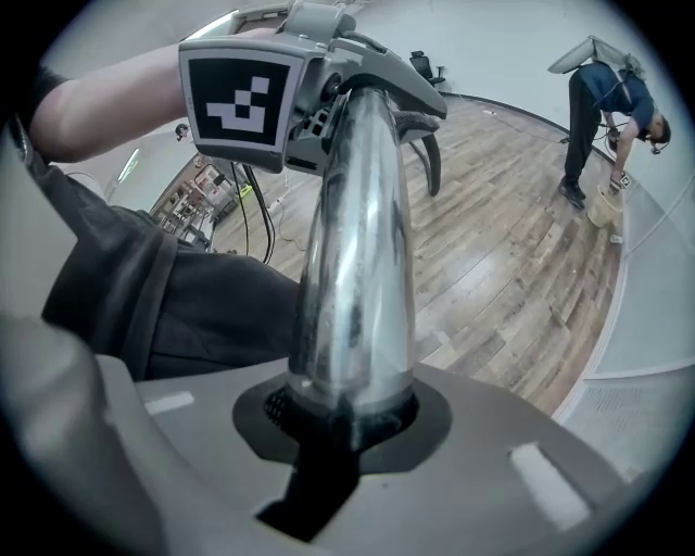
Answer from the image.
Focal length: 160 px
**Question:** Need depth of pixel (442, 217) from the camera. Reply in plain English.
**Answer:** Approximately 0.97 m.

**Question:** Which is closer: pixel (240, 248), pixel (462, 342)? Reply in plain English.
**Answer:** Going with pixel (462, 342).

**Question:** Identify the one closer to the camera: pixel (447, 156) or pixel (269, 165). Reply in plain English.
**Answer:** Closer: pixel (269, 165)

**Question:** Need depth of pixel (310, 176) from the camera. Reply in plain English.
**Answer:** 1.83 m from the camera.

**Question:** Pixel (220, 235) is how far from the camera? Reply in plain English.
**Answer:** The camera is 2.12 m from pixel (220, 235).

